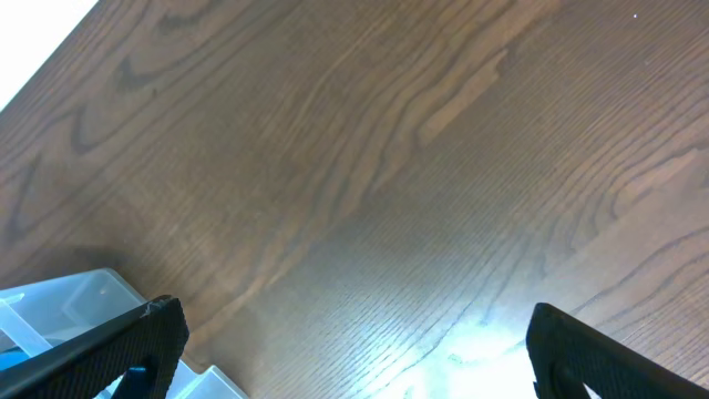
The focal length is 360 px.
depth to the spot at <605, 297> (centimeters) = 34.9
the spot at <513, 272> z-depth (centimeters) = 35.7
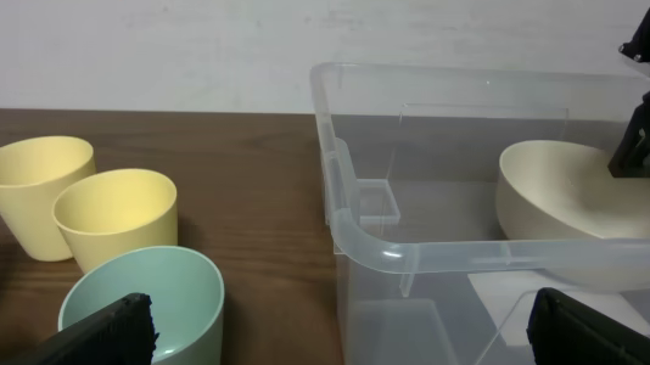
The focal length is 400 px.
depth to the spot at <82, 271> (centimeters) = 31.5
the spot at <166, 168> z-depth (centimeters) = 44.8
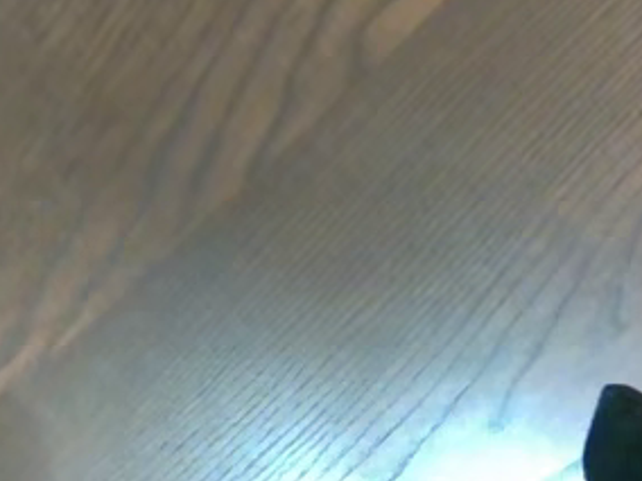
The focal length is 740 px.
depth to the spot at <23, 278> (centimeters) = 37.4
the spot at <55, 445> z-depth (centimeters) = 38.9
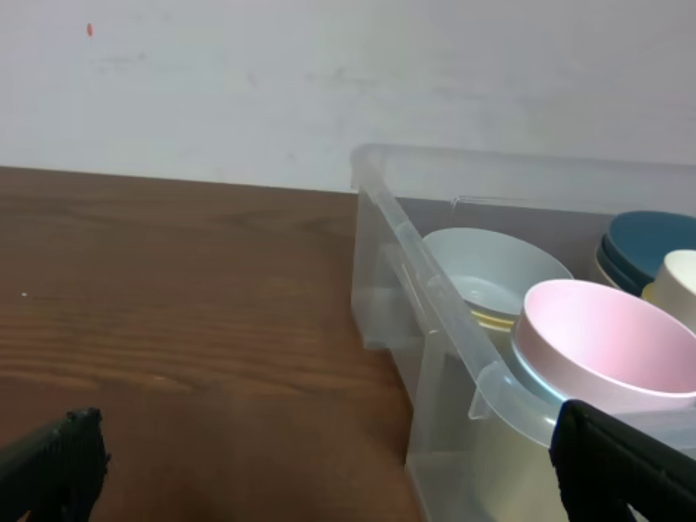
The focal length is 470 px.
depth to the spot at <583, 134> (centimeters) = 60.3
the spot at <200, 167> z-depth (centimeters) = 57.7
